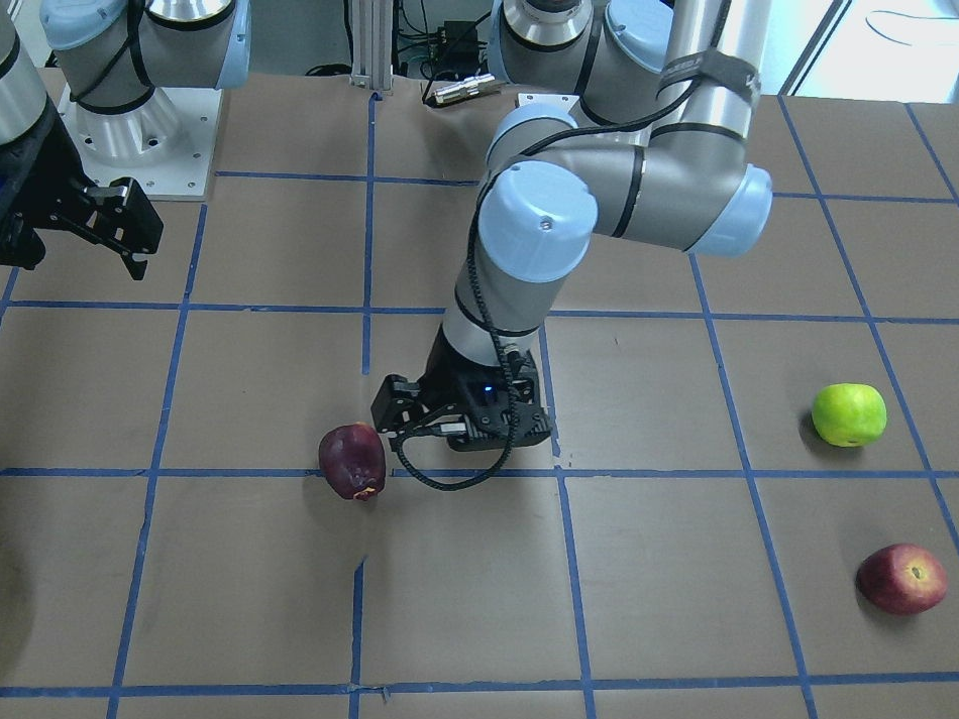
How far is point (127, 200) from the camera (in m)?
0.507
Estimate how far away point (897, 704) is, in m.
0.749
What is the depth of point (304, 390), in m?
0.906
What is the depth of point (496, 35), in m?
0.956
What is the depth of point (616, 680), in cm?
74.8
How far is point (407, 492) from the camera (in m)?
0.837
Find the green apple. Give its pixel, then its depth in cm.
(848, 415), 84.6 cm
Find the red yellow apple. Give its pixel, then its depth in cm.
(903, 579), 75.8 cm
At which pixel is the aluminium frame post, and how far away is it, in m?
(373, 21), 1.090 m
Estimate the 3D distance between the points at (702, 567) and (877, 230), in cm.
65.0
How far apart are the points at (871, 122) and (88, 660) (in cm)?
142.7
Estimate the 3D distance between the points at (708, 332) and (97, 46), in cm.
89.8
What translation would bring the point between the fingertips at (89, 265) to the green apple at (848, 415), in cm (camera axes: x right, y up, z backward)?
79.6, -14.5, -24.7
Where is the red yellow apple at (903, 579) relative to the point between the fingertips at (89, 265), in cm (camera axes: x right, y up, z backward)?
80.3, -31.5, -16.0
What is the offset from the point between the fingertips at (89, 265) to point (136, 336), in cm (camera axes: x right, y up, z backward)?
-9.6, -4.5, -33.9
